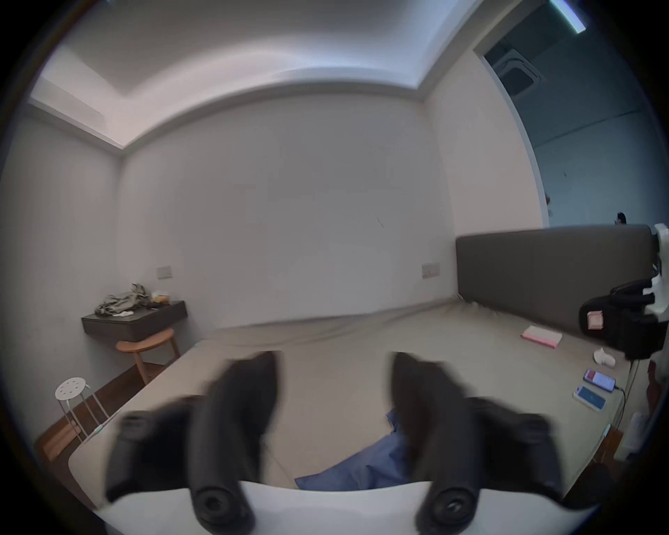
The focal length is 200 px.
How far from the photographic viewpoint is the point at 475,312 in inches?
42.25

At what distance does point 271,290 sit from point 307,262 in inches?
12.97

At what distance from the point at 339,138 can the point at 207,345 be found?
1739 millimetres

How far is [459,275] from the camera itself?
142.9cm

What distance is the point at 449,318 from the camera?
1076 mm

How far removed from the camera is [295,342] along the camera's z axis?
1053mm

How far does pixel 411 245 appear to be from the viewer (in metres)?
1.440

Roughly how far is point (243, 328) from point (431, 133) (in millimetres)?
2277

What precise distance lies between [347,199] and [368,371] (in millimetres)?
1124

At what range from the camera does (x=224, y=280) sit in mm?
1322

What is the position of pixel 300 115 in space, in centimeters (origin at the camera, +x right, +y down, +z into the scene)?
(-27.8, -123.9, 127.8)

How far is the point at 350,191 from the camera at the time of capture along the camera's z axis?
1367 mm

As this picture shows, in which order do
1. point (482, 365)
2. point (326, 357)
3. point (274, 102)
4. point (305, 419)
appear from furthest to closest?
point (274, 102)
point (326, 357)
point (482, 365)
point (305, 419)

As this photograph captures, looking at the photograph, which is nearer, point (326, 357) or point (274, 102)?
point (326, 357)

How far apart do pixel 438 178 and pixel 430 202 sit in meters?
0.252

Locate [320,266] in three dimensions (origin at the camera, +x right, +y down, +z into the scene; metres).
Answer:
(-0.104, -0.010, 1.381)

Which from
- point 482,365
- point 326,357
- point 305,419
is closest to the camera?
point 305,419

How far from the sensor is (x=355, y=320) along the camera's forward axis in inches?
50.99

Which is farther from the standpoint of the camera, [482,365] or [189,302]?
[189,302]

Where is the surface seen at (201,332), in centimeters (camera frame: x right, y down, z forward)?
(-108.8, 52.5, 133.2)

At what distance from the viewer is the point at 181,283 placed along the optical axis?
4.226ft

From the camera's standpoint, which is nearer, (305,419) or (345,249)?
(305,419)

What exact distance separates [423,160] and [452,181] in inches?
11.98
